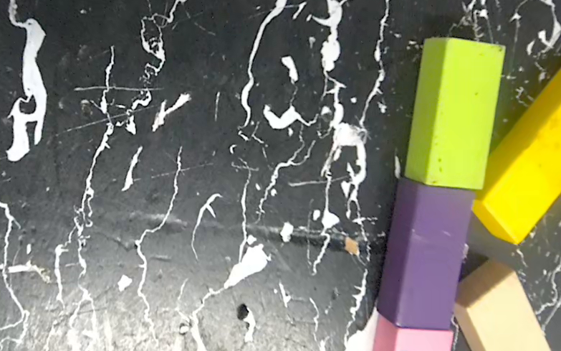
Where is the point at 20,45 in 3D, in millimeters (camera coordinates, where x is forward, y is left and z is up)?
(165, 100, 46)

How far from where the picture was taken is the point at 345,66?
224 mm

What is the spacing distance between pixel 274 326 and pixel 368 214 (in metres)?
0.065

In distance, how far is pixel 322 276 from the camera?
0.240 m

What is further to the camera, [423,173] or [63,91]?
[423,173]

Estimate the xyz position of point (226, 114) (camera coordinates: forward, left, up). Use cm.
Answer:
(20.5, 2.4, 2.5)

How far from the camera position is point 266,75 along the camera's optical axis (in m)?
0.210

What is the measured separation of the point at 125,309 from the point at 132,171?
5.6cm

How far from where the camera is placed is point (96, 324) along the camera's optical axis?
20.0 centimetres

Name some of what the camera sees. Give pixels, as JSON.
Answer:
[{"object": "pink block", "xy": [401, 344]}]

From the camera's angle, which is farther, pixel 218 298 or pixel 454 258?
pixel 454 258

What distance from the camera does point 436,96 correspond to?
0.757ft

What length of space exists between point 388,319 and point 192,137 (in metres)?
0.120

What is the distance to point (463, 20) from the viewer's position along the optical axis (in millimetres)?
244

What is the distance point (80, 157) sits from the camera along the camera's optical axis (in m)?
0.183

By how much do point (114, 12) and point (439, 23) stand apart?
0.149 m

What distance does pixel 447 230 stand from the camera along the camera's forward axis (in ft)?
0.800

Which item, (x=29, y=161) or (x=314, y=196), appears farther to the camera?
(x=314, y=196)
